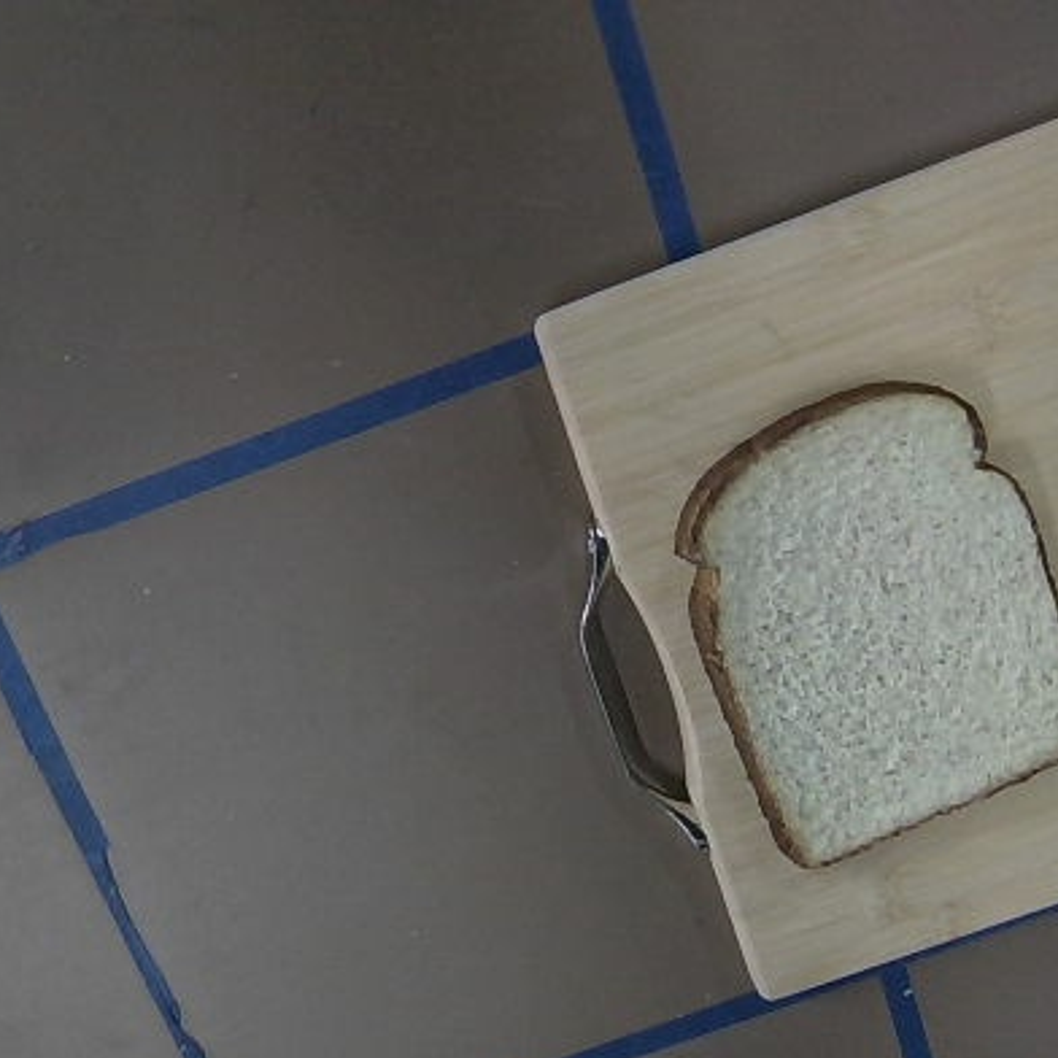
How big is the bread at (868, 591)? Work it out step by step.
Actual size: about 13.3 cm
Edge pixels: (796, 411), (955, 807)
Apparent size = sqrt((955 - 796)^2 + (807 - 411)^2) = 427 px
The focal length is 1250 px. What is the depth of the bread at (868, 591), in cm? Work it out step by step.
Distance from the camera = focal length * actual size / apparent size = 1250 * 13.3 / 427 = 38.9 cm
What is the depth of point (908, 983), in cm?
44.0
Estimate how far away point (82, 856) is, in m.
0.410
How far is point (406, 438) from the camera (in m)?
0.377
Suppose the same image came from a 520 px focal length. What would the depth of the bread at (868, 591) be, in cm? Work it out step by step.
Distance from the camera = focal length * actual size / apparent size = 520 * 13.3 / 427 = 16.2 cm
